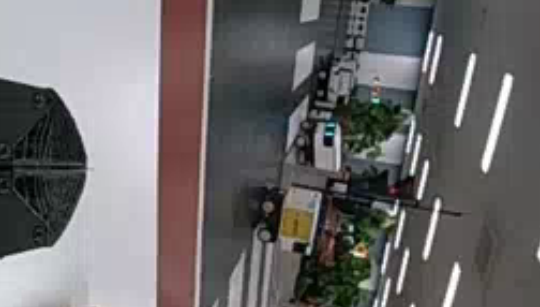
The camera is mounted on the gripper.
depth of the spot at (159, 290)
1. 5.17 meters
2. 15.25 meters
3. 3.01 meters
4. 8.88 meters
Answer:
3.
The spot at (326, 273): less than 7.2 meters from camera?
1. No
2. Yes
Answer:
1.
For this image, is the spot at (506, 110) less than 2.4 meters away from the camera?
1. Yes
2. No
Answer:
2.
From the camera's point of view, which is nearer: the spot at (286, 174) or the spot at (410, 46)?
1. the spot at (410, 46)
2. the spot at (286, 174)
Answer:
2.
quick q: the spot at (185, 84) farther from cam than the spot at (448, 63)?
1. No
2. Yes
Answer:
1.
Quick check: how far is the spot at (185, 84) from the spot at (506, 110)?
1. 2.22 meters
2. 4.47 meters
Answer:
2.
